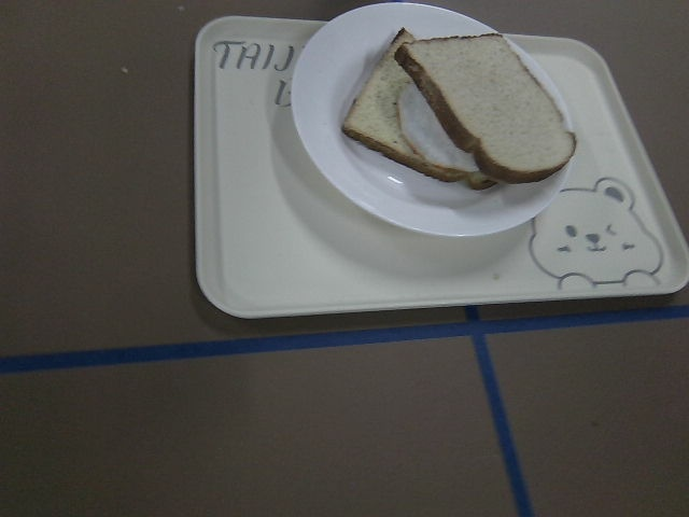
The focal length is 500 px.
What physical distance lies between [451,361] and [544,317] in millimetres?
76

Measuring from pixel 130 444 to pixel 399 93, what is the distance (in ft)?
0.910

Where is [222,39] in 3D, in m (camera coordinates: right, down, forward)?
(-0.091, -0.166, 0.373)

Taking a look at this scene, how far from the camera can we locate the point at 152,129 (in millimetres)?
341

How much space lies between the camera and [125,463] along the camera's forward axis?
26.3 centimetres

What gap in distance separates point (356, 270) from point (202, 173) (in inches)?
4.70

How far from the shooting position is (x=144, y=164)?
0.329 metres

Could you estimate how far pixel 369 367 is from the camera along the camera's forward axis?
0.307m

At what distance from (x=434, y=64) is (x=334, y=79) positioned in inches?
2.75

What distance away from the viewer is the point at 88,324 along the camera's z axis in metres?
0.286

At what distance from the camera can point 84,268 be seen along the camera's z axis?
11.74 inches

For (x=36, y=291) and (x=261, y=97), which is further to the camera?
(x=261, y=97)

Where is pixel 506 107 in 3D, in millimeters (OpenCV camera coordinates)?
(111, -106, 343)

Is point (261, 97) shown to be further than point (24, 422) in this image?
Yes

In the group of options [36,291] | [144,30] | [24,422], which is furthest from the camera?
[144,30]

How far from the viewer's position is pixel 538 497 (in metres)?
0.306

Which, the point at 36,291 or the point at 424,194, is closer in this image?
the point at 36,291

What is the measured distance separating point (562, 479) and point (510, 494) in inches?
1.48

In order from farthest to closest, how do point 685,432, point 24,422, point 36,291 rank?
1. point 685,432
2. point 36,291
3. point 24,422

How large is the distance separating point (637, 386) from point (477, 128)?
0.204 meters

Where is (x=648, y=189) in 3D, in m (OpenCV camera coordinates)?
(0.215, -0.051, 0.353)

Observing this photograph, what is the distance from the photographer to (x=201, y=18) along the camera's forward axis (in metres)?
0.384

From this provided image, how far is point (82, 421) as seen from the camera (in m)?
0.268
